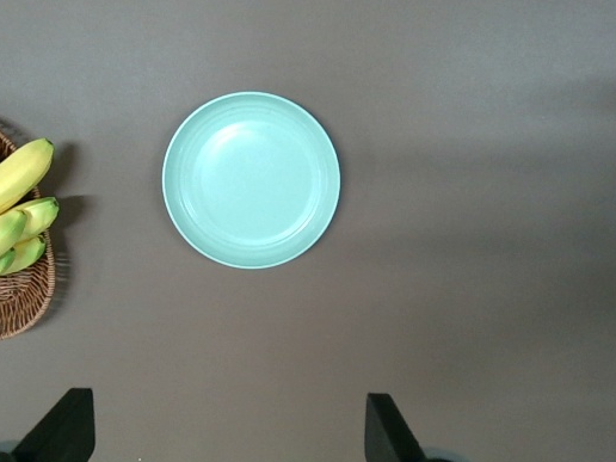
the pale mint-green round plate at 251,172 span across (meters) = 0.198
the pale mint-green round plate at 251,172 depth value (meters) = 0.535
